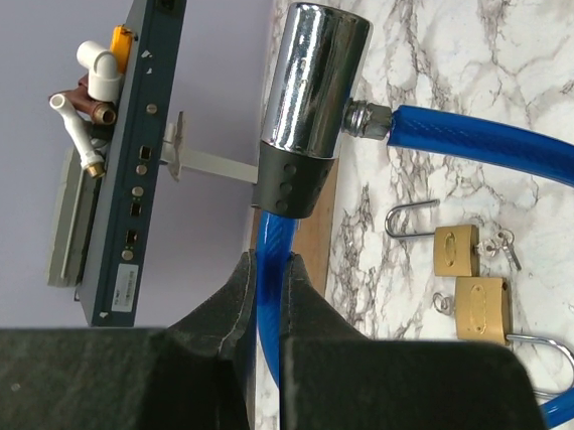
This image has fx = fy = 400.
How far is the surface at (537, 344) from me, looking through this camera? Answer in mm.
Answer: Depth: 363 millimetres.
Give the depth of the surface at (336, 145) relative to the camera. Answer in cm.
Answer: About 11.8 centimetres from the camera.
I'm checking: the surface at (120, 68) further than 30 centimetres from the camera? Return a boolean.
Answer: True
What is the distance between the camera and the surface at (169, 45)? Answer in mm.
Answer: It's about 446 millimetres away.
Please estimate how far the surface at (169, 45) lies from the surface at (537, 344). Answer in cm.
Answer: About 49.1 centimetres, straight-line.
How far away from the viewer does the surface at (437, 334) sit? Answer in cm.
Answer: I'd estimate 44.8 centimetres.
